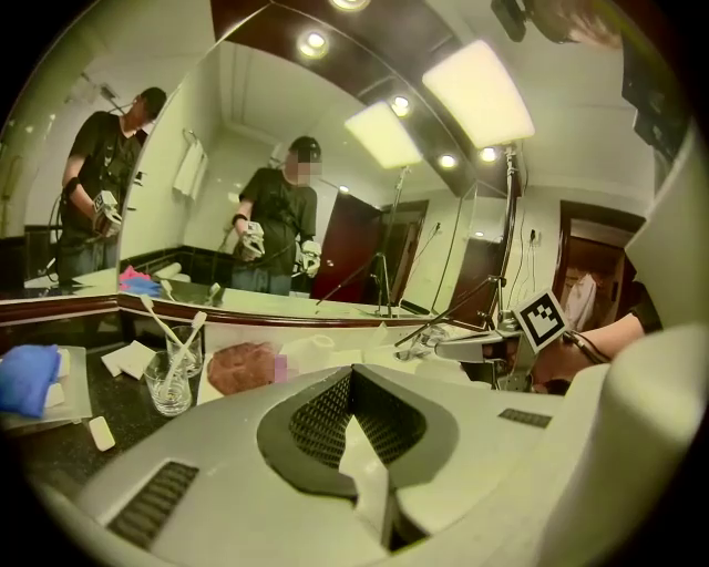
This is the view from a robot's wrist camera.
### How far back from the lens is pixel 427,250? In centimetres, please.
Approximately 153.7 cm.

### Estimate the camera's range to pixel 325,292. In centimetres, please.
Approximately 202.1 cm.

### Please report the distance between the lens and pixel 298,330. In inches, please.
Approximately 18.1 in.

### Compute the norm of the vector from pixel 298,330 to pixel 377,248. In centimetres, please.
Approximately 199.2 cm.

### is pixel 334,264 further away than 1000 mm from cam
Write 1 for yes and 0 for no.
1

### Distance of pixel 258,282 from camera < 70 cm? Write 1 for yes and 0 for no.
0

